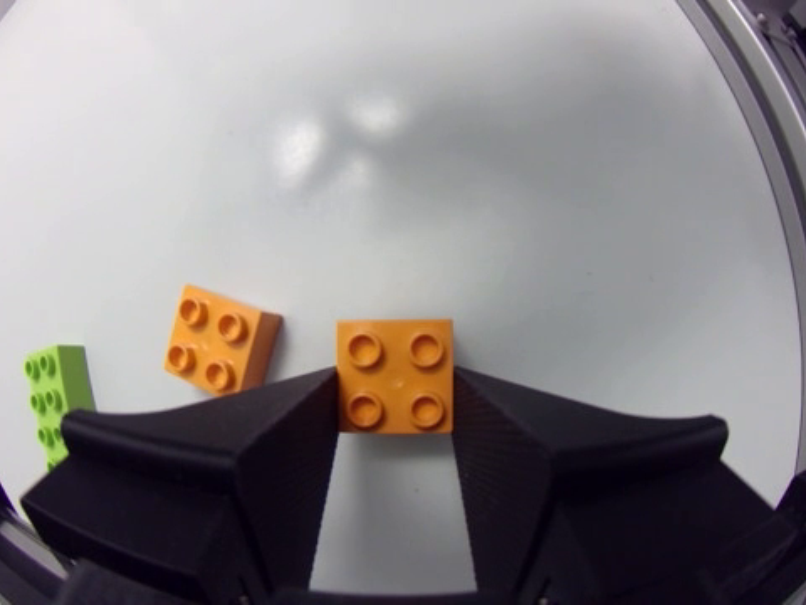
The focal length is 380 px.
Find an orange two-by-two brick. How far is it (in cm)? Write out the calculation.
Position in the image: (395, 357)
Edge pixels: (394, 320), (394, 434)
Size in the image = 434 - 320 = 114 px
Actual size: about 3.2 cm
Distance = focal length * actual size / size in the image = 380 * 3.2 / 114 = 10.7 cm
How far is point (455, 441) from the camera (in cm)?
9.6
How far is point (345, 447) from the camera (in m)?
0.122
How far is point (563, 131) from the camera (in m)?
0.135
